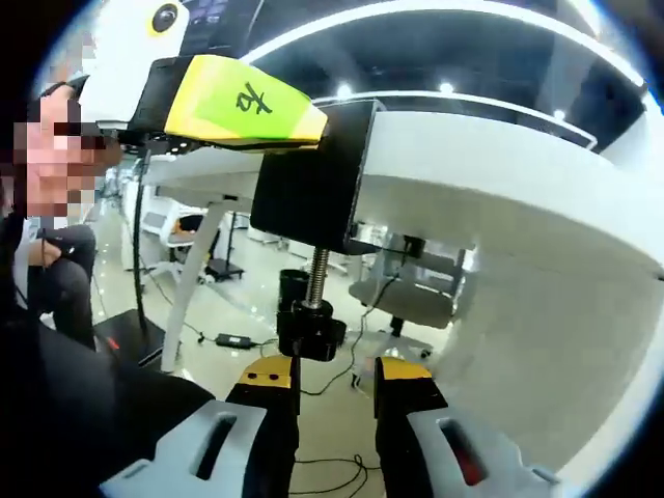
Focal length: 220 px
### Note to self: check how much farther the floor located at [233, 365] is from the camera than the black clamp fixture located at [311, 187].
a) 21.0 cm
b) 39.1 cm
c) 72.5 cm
c)

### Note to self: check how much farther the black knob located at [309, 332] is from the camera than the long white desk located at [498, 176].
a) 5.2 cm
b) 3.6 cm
a)

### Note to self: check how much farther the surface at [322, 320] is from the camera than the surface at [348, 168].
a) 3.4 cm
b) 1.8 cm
a)

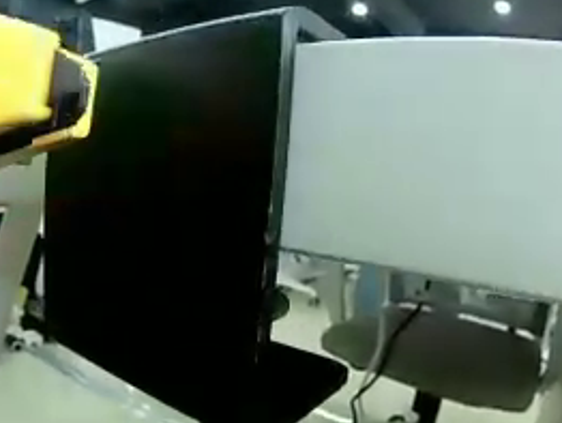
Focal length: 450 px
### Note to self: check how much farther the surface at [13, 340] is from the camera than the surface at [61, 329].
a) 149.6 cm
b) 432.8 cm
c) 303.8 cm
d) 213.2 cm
a)

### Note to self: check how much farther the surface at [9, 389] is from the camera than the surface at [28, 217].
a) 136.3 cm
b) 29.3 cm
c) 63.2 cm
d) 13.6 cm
c)

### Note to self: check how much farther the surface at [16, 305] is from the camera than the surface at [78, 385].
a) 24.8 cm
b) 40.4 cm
a)

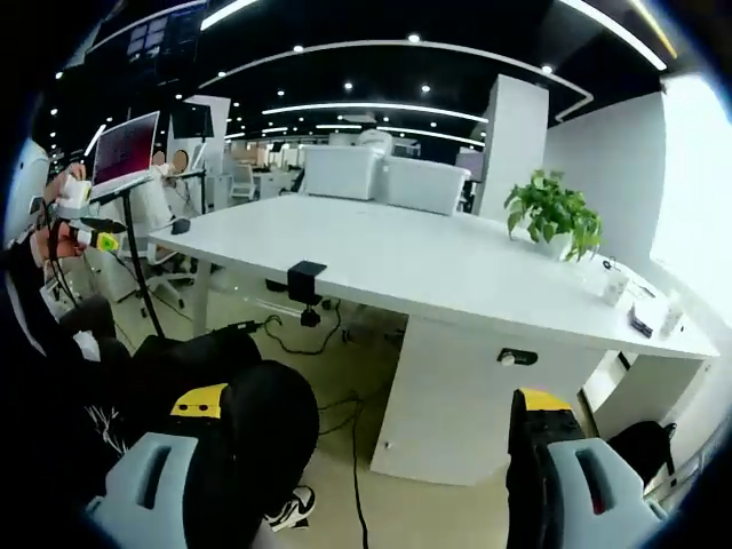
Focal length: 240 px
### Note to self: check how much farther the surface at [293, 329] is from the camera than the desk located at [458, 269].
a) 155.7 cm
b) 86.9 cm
b)

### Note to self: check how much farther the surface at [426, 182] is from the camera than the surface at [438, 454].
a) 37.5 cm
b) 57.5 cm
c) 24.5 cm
b)

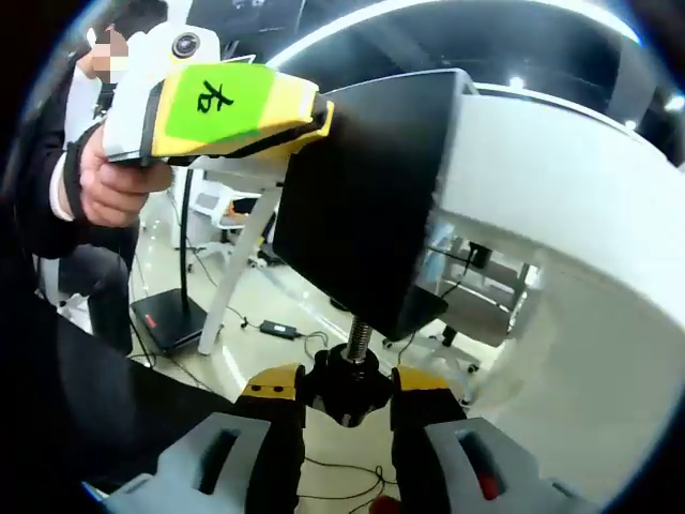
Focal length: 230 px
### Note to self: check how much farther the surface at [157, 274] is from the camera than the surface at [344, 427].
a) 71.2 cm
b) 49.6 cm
b)

